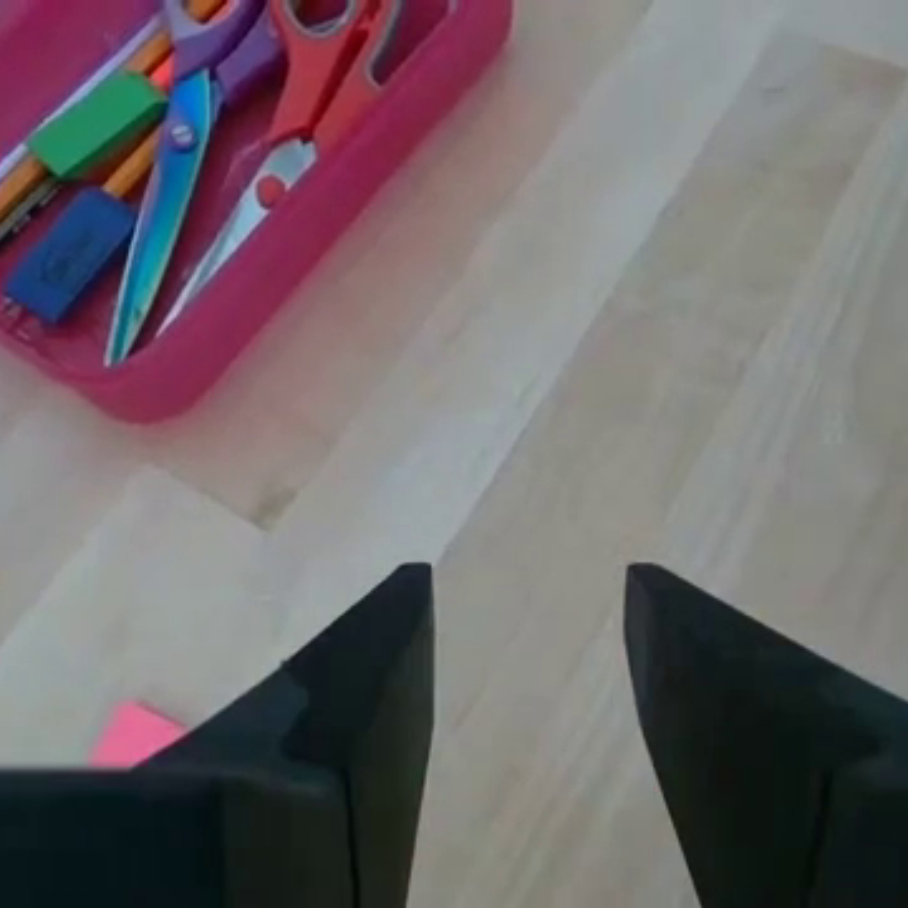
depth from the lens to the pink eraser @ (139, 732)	20.9 centimetres
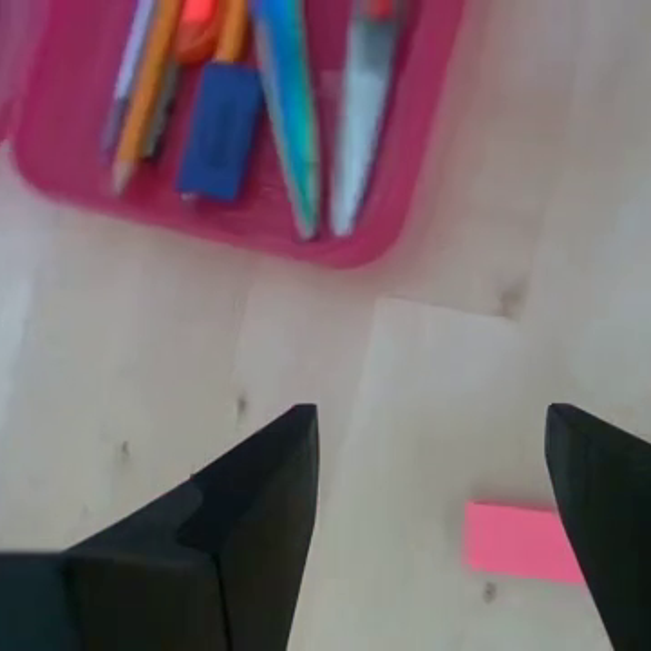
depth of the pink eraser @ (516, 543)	17.0 centimetres
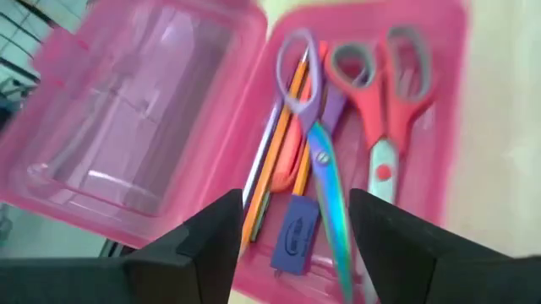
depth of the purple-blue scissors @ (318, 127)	19.7 centimetres
